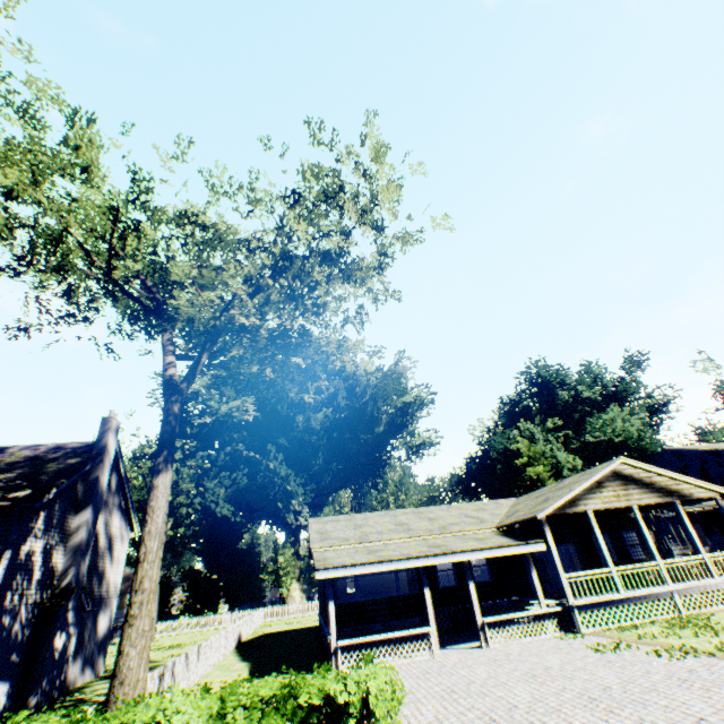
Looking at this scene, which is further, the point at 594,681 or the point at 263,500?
the point at 263,500

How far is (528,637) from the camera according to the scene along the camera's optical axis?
48.6 feet

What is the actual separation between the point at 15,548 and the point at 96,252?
13.0m

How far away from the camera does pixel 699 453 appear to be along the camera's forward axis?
3184cm

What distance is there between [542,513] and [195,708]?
1579 centimetres

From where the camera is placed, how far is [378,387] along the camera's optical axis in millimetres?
48312

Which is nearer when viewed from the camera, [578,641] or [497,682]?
[497,682]

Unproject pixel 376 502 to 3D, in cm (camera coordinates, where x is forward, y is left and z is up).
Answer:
(7612, -297, -2962)

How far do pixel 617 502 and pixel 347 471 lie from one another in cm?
3927

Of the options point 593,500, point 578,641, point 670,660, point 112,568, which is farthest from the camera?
point 112,568

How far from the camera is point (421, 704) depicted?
934cm

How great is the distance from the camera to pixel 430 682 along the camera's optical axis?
10984mm

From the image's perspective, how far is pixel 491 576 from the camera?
1991 centimetres

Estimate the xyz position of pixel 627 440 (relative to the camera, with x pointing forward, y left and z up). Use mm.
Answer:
(46594, -34144, -10120)

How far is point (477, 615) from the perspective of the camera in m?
15.0

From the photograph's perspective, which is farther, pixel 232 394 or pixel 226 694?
pixel 232 394

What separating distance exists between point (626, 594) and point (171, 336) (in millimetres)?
21697

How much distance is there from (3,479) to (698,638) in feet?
91.2

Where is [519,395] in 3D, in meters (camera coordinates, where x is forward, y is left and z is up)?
(58.72, -25.60, -5.41)

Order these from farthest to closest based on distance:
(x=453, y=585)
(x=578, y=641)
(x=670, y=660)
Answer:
(x=453, y=585) → (x=578, y=641) → (x=670, y=660)

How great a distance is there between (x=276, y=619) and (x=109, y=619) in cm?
2330

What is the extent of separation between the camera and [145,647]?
8.13m

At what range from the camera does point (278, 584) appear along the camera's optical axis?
41.6 meters
